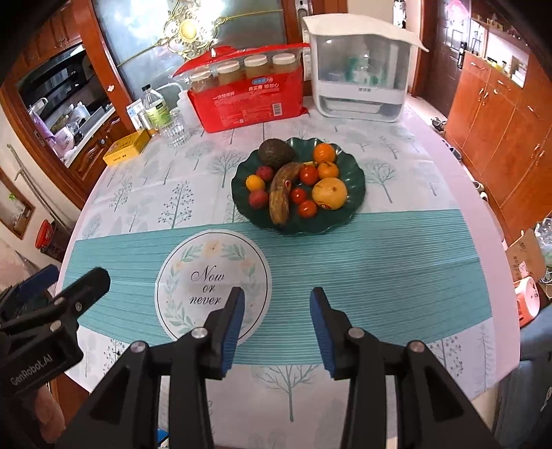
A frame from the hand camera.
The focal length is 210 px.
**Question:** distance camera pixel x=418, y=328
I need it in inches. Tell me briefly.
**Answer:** Maybe 9.1 inches.

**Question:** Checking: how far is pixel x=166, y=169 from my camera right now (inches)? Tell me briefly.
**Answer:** It's roughly 18.7 inches from the lens.

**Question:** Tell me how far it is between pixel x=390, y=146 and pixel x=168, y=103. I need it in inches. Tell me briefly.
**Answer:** My estimate is 27.4 inches.

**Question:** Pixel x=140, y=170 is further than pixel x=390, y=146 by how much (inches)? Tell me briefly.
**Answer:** Something like 3.5 inches.

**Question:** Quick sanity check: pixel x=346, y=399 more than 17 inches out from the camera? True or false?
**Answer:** False

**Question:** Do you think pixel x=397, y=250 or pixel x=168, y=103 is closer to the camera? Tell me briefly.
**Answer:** Pretty sure it's pixel x=397, y=250.

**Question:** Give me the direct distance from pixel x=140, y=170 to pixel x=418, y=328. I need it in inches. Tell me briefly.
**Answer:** Estimated: 29.3 inches.

